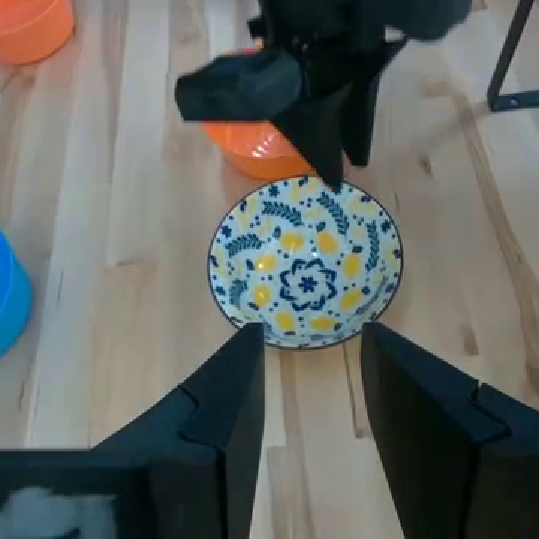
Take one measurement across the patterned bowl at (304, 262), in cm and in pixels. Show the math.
True size ≈ 12.1 cm
Edges: (208, 262), (402, 262)
Size in the image = 402 - 208 = 194 px
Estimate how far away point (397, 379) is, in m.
0.082
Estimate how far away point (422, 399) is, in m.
0.073
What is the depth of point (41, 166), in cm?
43.2
